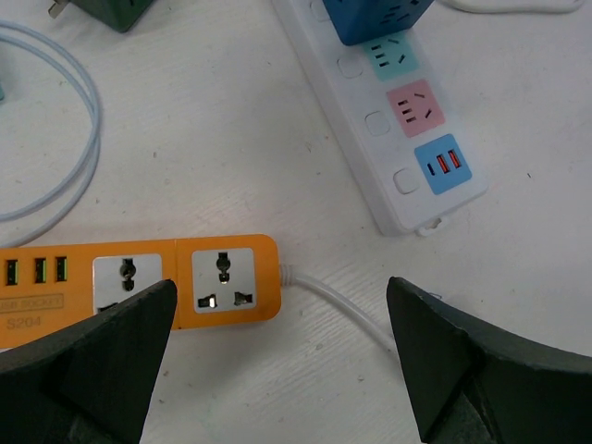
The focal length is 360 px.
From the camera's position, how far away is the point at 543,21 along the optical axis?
31.7 cm

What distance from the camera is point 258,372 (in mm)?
223

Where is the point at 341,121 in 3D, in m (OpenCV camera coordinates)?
(0.026, -0.068, 0.236)

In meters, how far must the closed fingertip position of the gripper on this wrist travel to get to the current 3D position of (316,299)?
0.094

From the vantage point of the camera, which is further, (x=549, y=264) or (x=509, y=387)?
(x=549, y=264)

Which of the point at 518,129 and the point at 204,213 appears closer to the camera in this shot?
the point at 204,213

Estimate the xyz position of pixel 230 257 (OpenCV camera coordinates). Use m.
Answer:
(-0.039, 0.018, 0.199)

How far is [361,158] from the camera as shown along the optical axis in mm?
232

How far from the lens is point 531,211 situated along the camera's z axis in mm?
287

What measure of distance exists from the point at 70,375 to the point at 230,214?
0.525 ft

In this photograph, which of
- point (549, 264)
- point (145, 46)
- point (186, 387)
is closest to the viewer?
point (186, 387)

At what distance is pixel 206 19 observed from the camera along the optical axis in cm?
24.7

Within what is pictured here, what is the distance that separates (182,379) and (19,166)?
0.157 m

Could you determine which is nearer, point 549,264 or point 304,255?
point 304,255

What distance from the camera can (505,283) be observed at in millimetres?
272

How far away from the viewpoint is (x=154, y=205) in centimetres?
22.3

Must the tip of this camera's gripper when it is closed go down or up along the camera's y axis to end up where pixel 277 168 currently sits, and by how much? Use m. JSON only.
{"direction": "up", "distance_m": 0.062}

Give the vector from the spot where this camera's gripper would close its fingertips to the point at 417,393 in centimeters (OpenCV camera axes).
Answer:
(4.5, 3.0, -3.4)

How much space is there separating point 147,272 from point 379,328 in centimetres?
14.9

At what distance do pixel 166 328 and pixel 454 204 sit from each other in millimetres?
189

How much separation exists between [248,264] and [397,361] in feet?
0.413

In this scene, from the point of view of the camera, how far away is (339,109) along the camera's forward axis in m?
0.233

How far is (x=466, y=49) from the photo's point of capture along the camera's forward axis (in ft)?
0.962

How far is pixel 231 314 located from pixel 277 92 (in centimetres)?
15.3

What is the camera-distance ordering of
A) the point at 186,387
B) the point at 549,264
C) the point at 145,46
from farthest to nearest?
the point at 549,264, the point at 145,46, the point at 186,387

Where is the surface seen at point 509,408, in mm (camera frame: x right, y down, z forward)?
(38, 34, 66)

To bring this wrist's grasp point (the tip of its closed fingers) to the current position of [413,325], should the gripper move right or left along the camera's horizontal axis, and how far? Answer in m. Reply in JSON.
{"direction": "right", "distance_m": 0.044}
